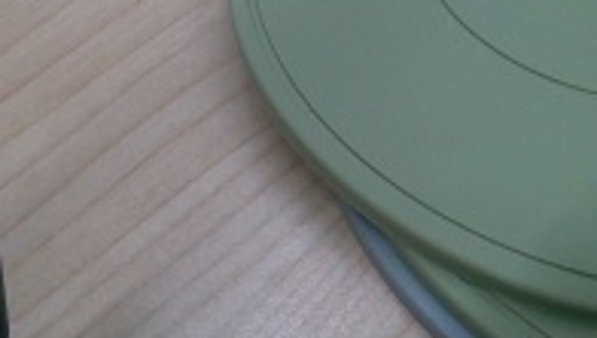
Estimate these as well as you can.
Which is at less depth: point (461,235) or point (229,65)?
Point (461,235)
Give the depth of the top plate near (574,13) relative to the camera. No need to be exact.
Approximately 5 inches
So how far away from us is point (561,92) in this picture? No need to be exact.
Approximately 4 inches
How far does point (461,235) sit from the top plate near (574,13)? No need to be exact.
Approximately 2 inches
What's the range from the camera to point (525,144)? No need to be exact.
Approximately 4 inches
